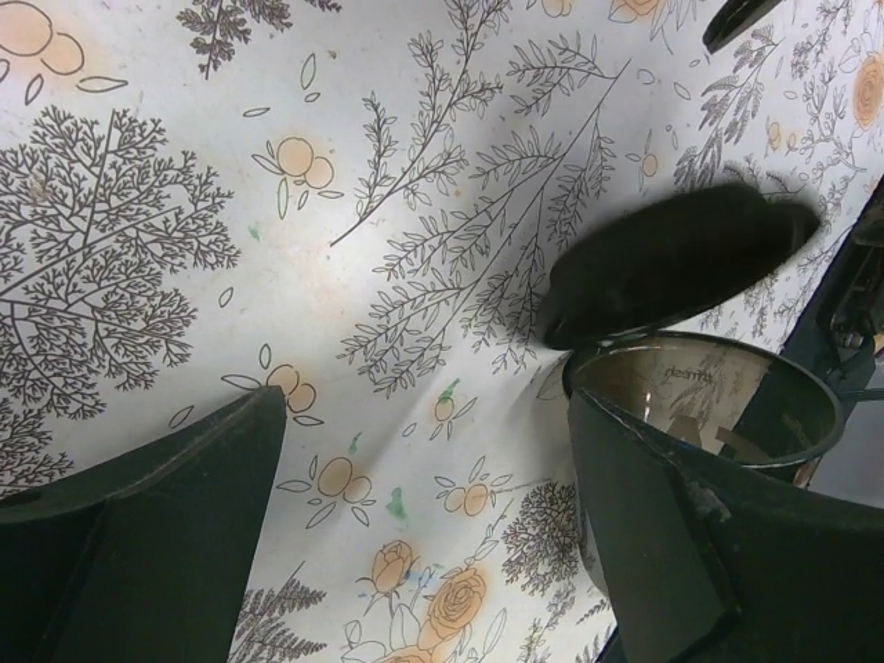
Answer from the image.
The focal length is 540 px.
* **the cup at 718,401 lateral displacement:** 0.117 metres right.
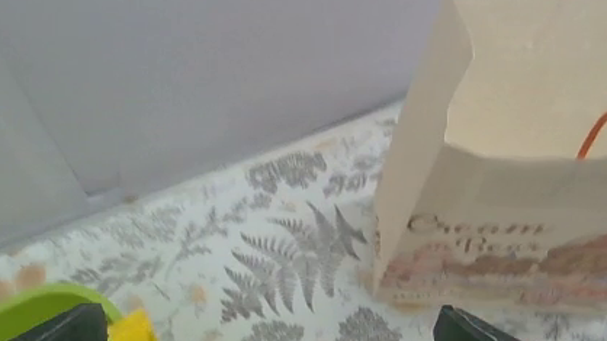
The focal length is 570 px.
* **the green bowl at 26,311 lateral displacement:** 0.197 metres left.
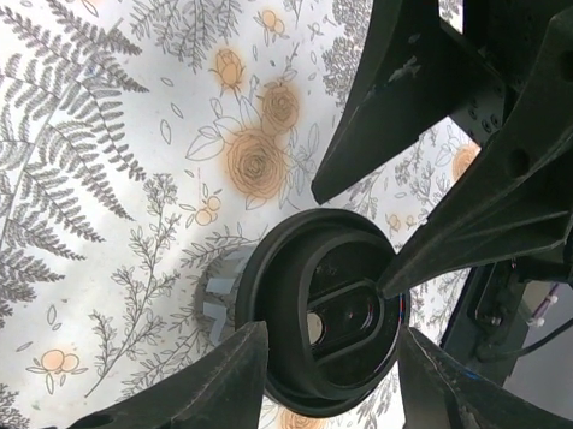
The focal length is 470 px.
* **the black lid at 323,314 lateral displacement:** 0.004 metres left.
